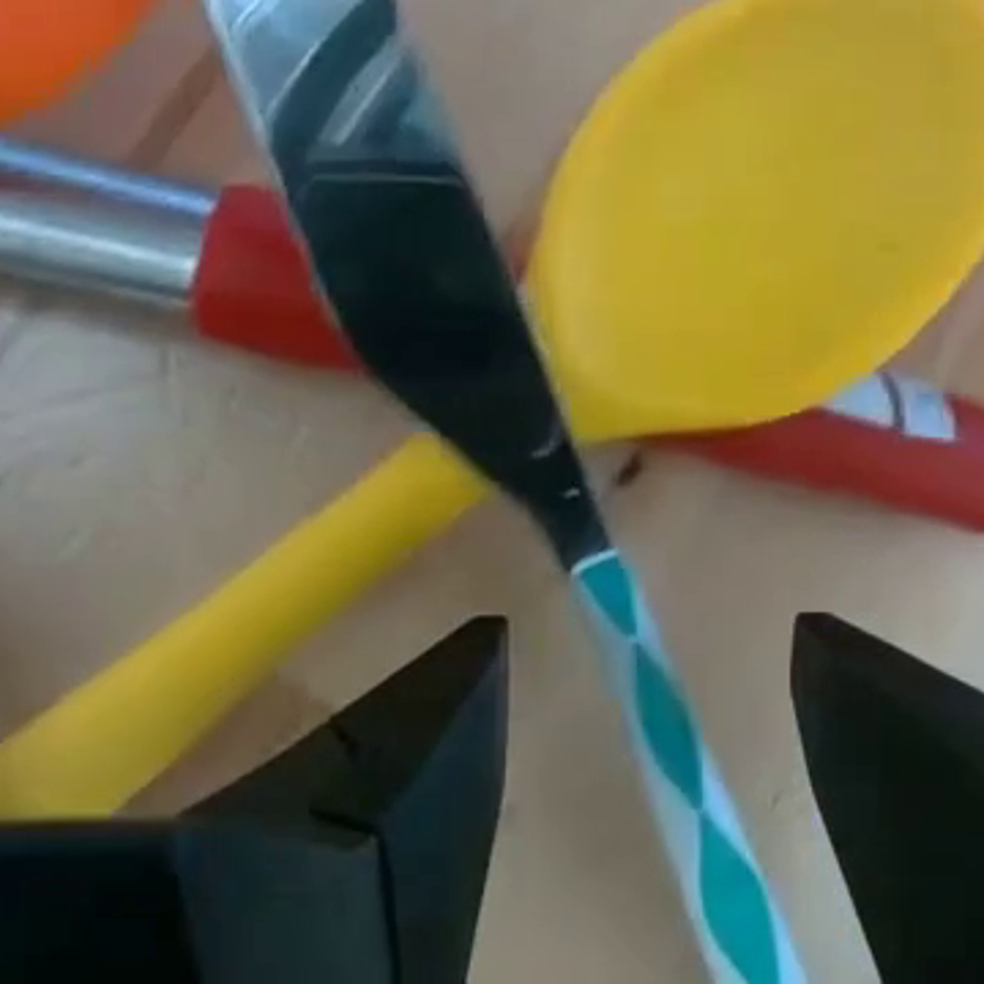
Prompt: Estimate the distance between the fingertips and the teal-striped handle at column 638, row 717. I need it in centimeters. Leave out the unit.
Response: 0.9

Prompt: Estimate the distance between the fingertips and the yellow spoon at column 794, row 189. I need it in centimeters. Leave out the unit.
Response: 5.7

